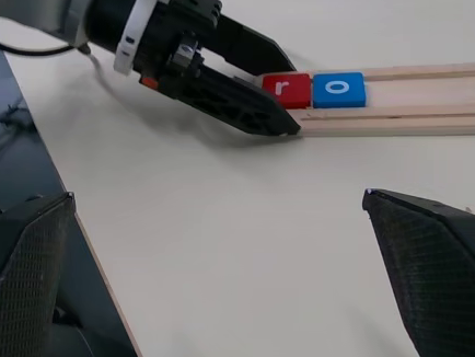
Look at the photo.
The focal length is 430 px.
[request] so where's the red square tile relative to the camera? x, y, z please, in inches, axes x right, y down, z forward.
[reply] (3.0, -2.1, 11.4)
